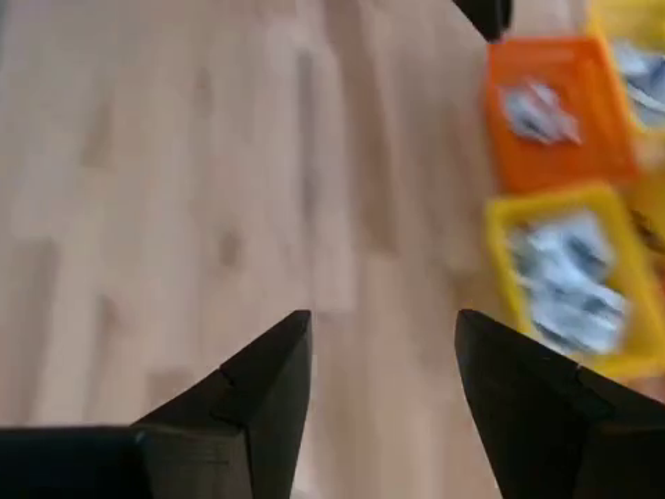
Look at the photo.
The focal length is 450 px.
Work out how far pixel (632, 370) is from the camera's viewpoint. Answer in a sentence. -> The depth is 33.3 cm.
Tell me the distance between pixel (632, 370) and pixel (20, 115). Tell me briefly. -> Somewhere around 59.3 cm.
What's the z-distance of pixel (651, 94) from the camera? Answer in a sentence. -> It's about 45.1 cm away.
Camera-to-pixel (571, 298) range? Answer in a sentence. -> The depth is 35.8 cm.
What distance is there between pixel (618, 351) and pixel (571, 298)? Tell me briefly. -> Roughly 6.3 cm in a straight line.
